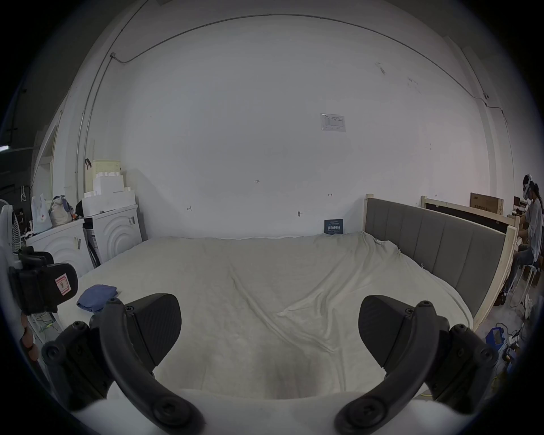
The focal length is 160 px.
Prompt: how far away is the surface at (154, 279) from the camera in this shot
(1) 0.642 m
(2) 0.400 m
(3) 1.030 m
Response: 1

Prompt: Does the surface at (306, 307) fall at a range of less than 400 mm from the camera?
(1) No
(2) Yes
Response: 1

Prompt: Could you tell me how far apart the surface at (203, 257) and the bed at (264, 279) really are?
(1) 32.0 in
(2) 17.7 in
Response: 2

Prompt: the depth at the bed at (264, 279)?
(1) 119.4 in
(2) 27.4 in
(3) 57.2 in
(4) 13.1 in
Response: 2

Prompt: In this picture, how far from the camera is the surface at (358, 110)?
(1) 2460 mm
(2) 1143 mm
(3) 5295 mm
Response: 2

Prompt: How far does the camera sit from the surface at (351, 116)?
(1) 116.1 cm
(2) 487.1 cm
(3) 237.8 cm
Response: 1

